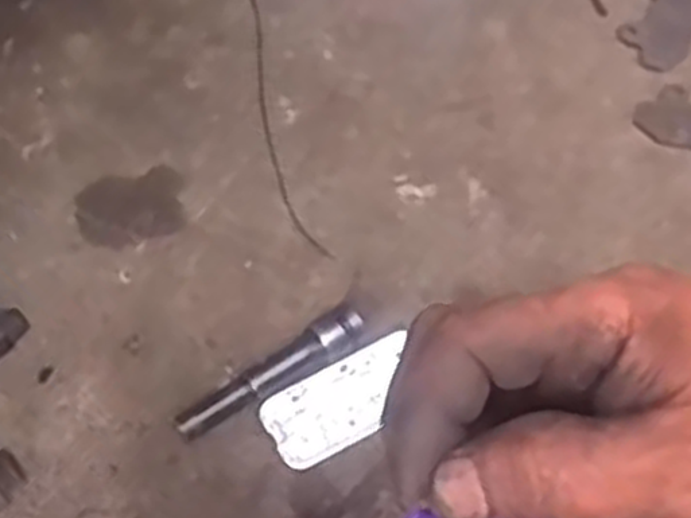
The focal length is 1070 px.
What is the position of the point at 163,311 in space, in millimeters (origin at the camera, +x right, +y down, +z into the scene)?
(-98, 28, 570)

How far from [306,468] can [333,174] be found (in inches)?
6.94

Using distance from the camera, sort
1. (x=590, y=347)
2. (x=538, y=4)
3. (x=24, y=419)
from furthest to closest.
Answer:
(x=538, y=4) → (x=24, y=419) → (x=590, y=347)

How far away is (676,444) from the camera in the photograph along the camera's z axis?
0.238 metres

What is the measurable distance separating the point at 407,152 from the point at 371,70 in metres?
0.063

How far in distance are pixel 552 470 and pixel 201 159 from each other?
16.12 inches

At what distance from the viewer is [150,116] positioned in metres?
0.627

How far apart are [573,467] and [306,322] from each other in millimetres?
341

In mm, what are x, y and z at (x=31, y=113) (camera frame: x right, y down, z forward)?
(-183, -84, 622)

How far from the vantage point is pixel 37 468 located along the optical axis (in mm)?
525

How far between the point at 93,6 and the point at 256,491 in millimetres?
317

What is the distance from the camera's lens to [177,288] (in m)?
0.577

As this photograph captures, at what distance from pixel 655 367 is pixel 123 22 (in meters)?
0.484

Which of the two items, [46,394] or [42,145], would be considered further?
[42,145]

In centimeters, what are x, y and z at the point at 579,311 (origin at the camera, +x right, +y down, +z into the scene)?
(5.5, 1.3, 25.6)

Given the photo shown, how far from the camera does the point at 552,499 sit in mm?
240

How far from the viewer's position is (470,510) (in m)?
0.253

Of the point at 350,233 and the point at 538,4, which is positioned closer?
the point at 350,233

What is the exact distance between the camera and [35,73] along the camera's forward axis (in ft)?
2.083

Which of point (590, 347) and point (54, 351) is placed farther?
point (54, 351)

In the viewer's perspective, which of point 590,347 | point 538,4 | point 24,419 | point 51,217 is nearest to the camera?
point 590,347

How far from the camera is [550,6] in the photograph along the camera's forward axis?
67.9 centimetres

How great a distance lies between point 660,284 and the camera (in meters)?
0.255
